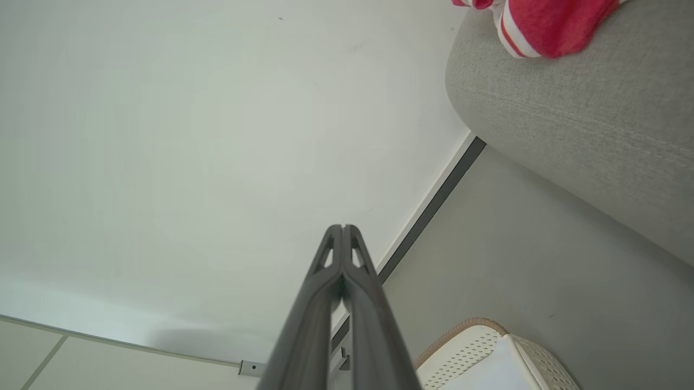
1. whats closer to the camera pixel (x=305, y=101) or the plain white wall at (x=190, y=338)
I'd say pixel (x=305, y=101).
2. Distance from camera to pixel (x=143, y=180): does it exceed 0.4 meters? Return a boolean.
True
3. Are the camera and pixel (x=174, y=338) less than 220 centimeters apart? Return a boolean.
True
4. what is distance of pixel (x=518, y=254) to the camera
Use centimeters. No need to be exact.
Depth: 55 centimeters.
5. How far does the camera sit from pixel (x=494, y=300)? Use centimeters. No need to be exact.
56 centimeters.
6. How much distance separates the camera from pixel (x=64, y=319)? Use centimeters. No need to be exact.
About 90 centimeters.
